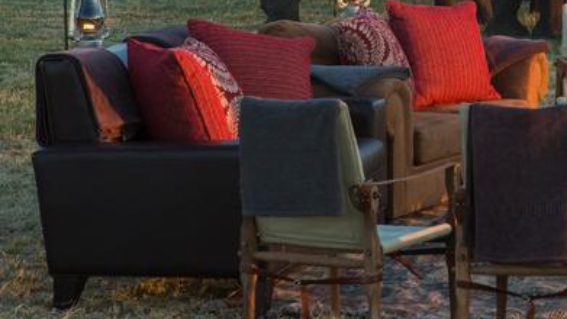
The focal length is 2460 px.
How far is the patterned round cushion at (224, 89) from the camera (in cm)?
957.6
